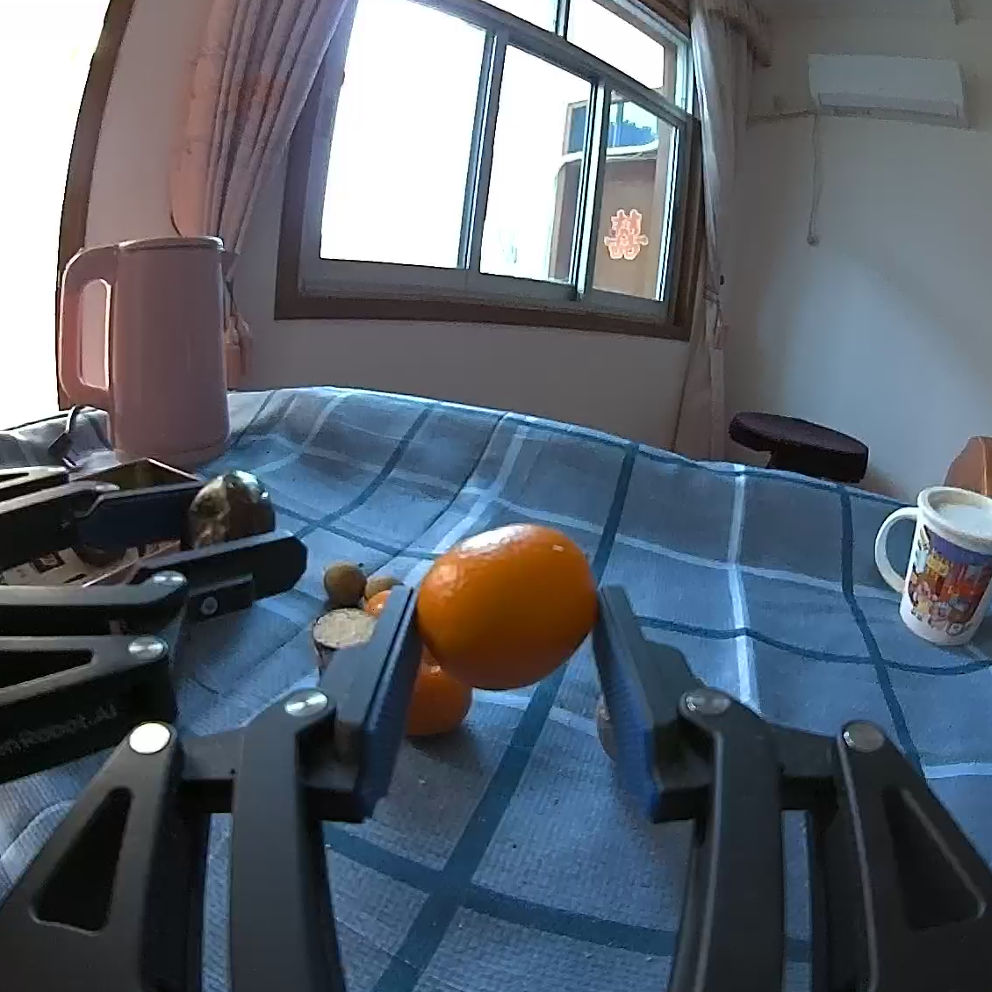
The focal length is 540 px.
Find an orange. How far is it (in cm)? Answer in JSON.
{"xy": [506, 606], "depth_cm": 10.0}
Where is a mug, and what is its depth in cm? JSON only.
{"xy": [945, 585], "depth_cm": 27.1}
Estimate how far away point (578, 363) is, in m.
1.94
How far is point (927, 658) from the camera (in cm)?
26.5
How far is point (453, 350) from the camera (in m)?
1.56
